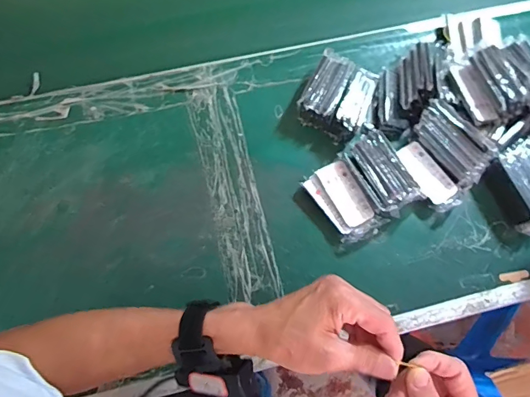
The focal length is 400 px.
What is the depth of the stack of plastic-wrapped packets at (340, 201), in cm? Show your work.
Opposite edges: (318, 169), (368, 233)
Physical span ≈ 10.3 cm
Span in pixels = √((368 - 318)² + (233 - 169)²) = 81 px
Depth = focal length × physical span / span in pixels = 400 × 10.3 / 81 = 50.9 cm
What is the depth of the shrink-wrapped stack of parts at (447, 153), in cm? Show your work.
Opposite edges: (414, 126), (478, 181)
Physical span ≈ 10.8 cm
Span in pixels = √((478 - 414)² + (181 - 126)²) = 84 px
Depth = focal length × physical span / span in pixels = 400 × 10.8 / 84 = 51.4 cm
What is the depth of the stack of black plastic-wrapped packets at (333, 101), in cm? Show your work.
Opposite edges: (373, 72), (336, 141)
Physical span ≈ 10.7 cm
Span in pixels = √((373 - 336)² + (141 - 72)²) = 78 px
Depth = focal length × physical span / span in pixels = 400 × 10.7 / 78 = 54.9 cm
